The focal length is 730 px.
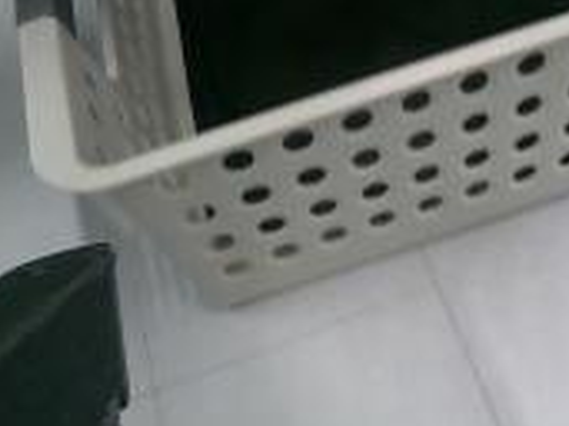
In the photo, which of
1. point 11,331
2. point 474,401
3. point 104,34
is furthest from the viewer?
point 104,34

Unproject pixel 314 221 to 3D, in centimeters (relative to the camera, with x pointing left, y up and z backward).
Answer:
(-0.9, -0.2, -20.2)

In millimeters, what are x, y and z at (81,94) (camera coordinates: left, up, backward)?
(51, 30, -196)

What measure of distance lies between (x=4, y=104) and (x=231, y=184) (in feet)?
0.58

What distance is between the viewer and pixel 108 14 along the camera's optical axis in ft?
0.84

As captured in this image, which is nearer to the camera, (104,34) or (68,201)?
(104,34)

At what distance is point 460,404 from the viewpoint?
199 mm

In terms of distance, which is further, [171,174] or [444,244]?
[444,244]

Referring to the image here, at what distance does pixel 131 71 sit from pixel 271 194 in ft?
0.31

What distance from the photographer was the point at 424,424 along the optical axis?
0.652ft

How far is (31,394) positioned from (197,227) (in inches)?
4.65

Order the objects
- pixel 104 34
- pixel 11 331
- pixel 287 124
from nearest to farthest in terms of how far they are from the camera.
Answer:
pixel 11 331
pixel 287 124
pixel 104 34

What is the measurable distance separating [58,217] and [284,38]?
104mm

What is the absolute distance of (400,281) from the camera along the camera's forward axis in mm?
225

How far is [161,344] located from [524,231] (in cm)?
12.0

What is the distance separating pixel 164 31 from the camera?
1.001 feet

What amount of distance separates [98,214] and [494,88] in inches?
6.20

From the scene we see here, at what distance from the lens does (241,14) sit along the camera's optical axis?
28.4 cm

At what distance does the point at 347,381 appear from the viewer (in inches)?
8.36

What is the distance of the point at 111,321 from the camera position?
9.2 cm

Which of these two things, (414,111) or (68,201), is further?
(68,201)

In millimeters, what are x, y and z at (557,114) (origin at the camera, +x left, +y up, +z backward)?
(-73, 26, -185)

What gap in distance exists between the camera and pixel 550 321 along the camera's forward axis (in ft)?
0.67
